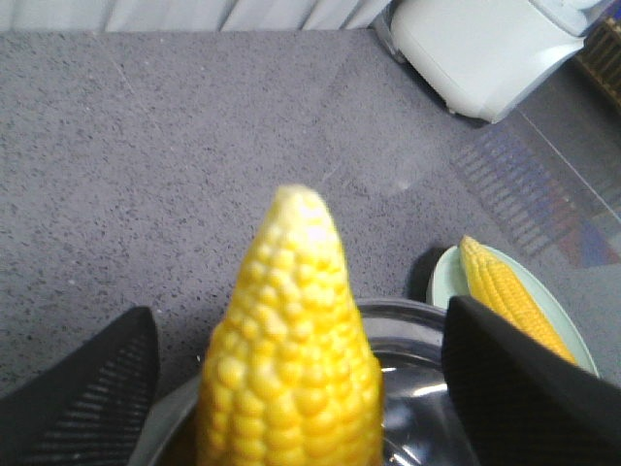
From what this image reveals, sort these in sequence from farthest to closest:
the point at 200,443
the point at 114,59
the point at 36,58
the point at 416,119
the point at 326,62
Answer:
the point at 416,119
the point at 326,62
the point at 114,59
the point at 36,58
the point at 200,443

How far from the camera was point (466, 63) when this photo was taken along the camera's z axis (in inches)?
23.79

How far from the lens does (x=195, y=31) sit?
0.46m

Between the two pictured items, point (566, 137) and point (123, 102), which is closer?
point (123, 102)

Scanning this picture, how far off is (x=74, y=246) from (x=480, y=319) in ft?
0.79

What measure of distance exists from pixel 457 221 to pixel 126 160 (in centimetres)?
34.5

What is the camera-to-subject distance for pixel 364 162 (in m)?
0.49

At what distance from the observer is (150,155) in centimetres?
34.4

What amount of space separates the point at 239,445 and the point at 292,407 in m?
0.01

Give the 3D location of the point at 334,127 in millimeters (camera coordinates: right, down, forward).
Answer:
(36, -78, 493)

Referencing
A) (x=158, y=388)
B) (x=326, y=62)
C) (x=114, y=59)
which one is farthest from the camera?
(x=326, y=62)

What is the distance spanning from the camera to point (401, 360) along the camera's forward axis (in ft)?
0.66

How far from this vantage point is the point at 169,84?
396 millimetres

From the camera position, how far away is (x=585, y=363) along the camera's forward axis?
0.45 m

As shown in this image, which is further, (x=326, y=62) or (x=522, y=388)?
(x=326, y=62)

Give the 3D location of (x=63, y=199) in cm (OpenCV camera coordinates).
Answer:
(-13.9, -0.3, 28.8)

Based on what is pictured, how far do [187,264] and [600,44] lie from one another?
109.5cm

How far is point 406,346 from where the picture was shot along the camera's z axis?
19.5 centimetres

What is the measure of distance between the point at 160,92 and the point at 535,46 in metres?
0.43

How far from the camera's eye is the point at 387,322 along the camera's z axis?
0.19 meters

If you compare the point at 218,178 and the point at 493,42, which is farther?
the point at 493,42

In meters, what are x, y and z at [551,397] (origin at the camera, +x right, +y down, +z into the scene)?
(0.040, 0.031, 0.076)

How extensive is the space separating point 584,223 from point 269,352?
0.73 m
